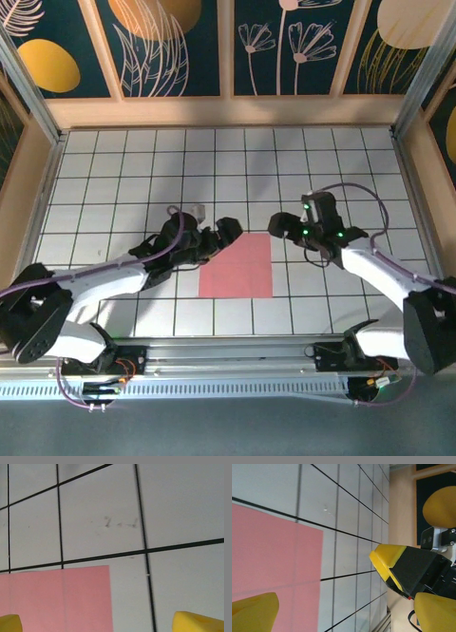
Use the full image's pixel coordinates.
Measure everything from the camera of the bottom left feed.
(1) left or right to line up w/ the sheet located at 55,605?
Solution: left
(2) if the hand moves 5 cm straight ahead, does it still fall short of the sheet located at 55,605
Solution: yes
